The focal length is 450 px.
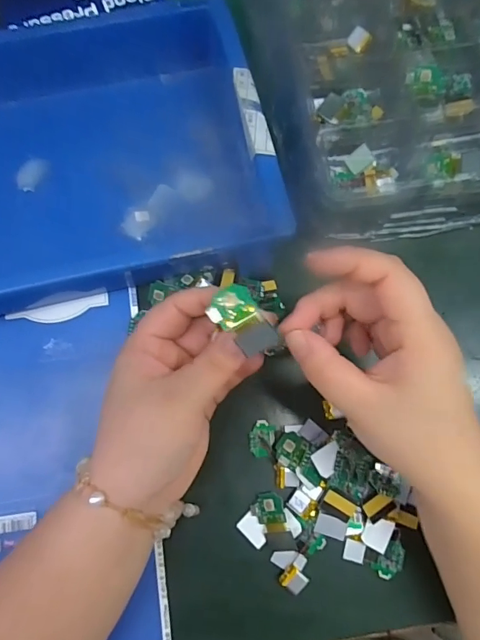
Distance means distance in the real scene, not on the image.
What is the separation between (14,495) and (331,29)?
0.426m

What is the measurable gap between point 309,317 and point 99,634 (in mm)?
215

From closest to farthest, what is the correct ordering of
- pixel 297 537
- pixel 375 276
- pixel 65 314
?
1. pixel 375 276
2. pixel 297 537
3. pixel 65 314

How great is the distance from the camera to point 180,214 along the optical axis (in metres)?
0.348

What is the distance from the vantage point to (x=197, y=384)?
24.0cm

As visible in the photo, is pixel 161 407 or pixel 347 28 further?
pixel 347 28

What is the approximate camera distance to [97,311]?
1.107 ft

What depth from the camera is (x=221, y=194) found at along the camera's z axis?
1.158ft

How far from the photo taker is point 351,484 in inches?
12.10

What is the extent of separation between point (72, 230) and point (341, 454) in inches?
10.59

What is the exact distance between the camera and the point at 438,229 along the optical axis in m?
0.345

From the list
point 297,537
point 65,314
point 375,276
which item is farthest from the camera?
point 65,314

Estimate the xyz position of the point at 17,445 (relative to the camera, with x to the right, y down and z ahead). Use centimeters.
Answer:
(-16.1, 9.1, 32.4)

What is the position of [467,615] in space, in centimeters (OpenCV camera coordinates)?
(13.6, 17.7, 26.9)

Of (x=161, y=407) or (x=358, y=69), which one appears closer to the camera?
(x=161, y=407)

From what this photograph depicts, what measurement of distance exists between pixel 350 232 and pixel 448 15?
0.202 meters

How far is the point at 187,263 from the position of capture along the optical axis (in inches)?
13.35

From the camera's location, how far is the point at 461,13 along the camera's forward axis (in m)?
0.359

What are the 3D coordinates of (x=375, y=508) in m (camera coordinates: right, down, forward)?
(0.091, 0.127, 0.303)

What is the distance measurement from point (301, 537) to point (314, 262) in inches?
7.74

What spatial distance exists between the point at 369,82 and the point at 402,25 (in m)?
0.063

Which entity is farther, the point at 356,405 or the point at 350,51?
the point at 350,51

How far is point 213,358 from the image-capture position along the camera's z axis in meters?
0.244
